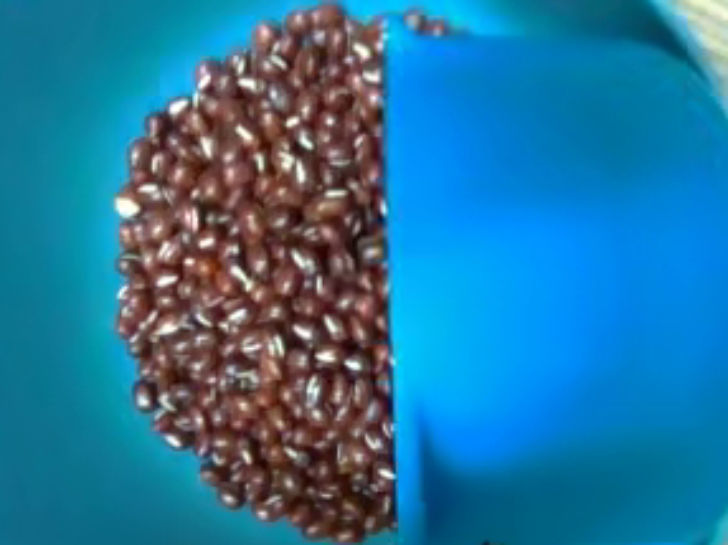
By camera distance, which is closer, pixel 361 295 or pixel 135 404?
pixel 361 295

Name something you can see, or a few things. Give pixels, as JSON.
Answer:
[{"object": "scoop", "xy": [572, 287]}]

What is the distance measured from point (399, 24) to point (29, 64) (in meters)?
0.08

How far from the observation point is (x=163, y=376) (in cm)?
21.0

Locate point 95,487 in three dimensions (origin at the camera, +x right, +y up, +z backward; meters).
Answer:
(-0.062, -0.050, -0.196)

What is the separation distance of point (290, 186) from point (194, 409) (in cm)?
6.3

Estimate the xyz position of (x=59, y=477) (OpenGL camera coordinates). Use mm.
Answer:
(-69, -47, -191)

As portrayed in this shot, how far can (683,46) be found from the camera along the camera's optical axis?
119 mm

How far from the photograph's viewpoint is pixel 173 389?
210mm

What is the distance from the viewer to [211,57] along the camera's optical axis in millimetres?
197

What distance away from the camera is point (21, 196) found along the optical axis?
0.626 ft

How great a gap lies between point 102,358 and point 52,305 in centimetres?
1.9

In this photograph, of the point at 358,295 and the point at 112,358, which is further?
the point at 112,358

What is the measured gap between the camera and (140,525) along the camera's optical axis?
197 millimetres

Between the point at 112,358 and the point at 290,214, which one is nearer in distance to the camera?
the point at 290,214

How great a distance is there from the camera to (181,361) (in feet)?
0.68

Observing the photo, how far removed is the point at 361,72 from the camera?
0.614ft

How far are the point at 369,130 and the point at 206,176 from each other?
3.9 centimetres
